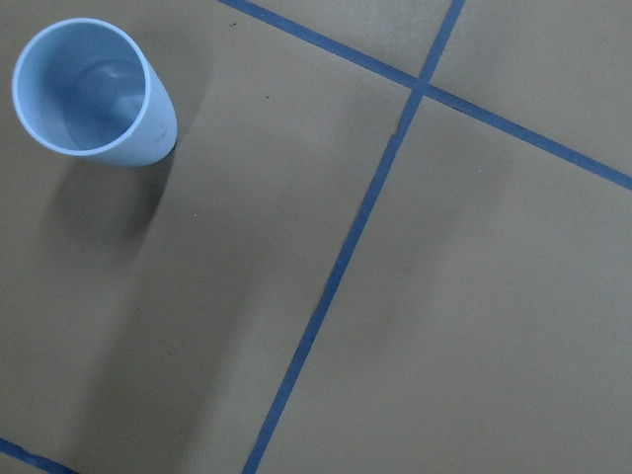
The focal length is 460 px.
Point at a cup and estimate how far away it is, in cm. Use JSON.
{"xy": [91, 98], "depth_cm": 33.2}
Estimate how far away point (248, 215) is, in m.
0.366
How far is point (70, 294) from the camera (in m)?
0.359
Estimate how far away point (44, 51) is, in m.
0.270
